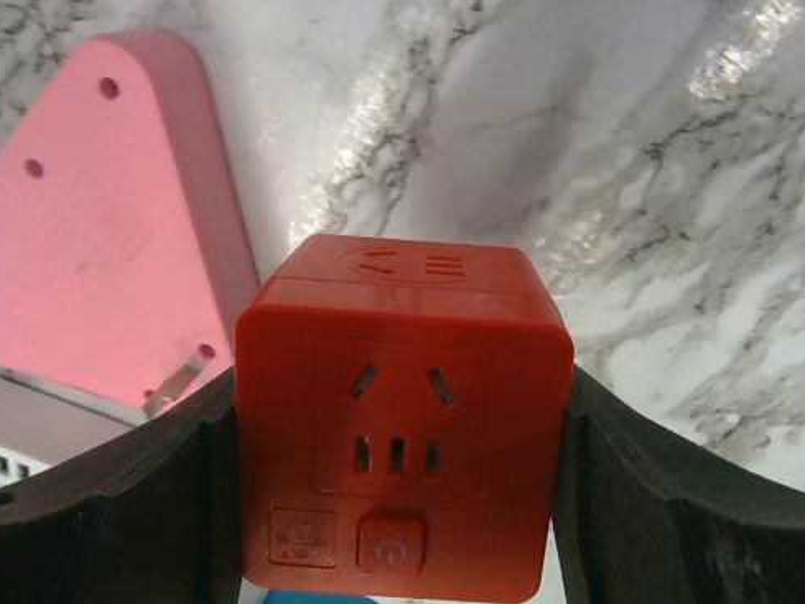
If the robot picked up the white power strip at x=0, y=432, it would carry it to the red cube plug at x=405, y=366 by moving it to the right in the frame.
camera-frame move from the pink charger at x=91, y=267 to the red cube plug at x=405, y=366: 106 millimeters right, 20 millimeters down and 99 millimeters back
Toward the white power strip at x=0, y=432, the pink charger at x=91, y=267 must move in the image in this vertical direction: down.
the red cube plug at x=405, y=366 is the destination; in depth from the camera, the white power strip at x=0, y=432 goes closer
